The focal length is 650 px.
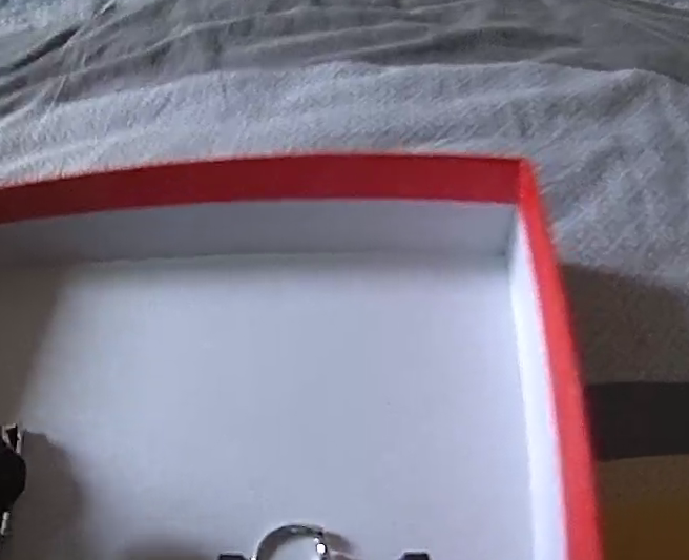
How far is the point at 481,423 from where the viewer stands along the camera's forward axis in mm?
164

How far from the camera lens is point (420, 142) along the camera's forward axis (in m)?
0.25

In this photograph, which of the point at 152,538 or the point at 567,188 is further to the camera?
the point at 567,188

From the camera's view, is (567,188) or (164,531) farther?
(567,188)

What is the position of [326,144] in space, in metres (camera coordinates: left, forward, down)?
(0.007, 0.251, -0.054)

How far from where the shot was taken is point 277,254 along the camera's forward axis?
0.21 meters

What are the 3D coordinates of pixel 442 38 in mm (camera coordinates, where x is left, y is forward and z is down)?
(-51, 321, -129)

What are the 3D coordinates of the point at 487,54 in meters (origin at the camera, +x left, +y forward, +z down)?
(-0.072, 0.308, -0.116)

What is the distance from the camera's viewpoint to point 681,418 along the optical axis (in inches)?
6.31

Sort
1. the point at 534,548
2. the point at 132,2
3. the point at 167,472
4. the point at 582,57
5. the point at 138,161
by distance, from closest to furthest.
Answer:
the point at 534,548
the point at 167,472
the point at 138,161
the point at 582,57
the point at 132,2

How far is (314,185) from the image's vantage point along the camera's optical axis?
0.19 meters

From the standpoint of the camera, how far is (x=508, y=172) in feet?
0.59

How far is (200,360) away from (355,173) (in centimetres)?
7.0

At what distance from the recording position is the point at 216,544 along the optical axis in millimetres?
146

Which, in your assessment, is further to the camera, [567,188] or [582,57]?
[582,57]

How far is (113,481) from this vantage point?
15.9cm

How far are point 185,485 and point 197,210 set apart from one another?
0.09 m

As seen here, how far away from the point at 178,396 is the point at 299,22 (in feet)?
0.84

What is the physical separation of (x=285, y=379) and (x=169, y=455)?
38 mm

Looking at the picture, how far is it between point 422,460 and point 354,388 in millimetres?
28

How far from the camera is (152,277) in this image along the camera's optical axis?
20.6 centimetres

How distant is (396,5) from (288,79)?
118 millimetres

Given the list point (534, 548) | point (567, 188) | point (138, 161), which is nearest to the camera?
point (534, 548)
